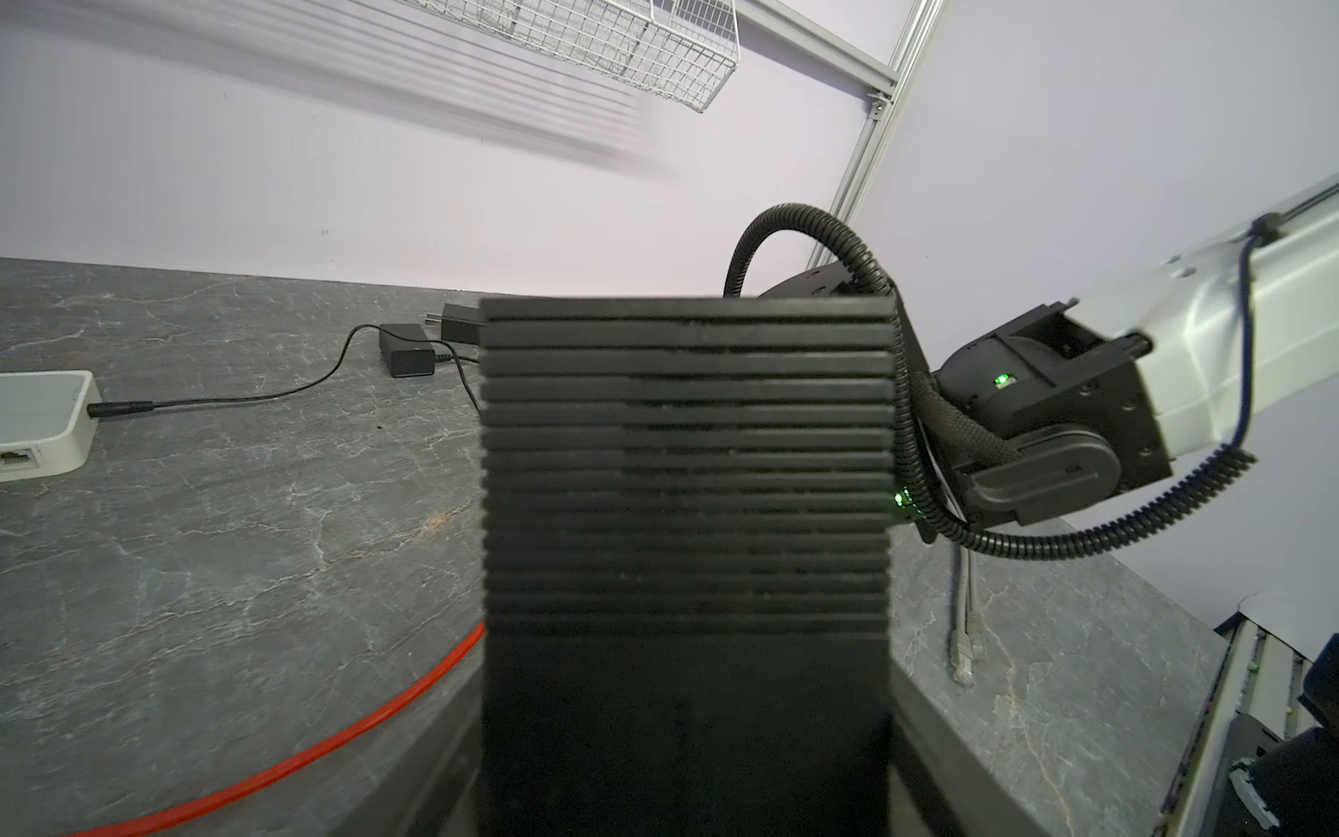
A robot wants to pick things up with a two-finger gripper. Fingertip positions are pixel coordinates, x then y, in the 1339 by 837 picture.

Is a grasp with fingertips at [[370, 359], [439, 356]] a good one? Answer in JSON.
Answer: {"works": true}

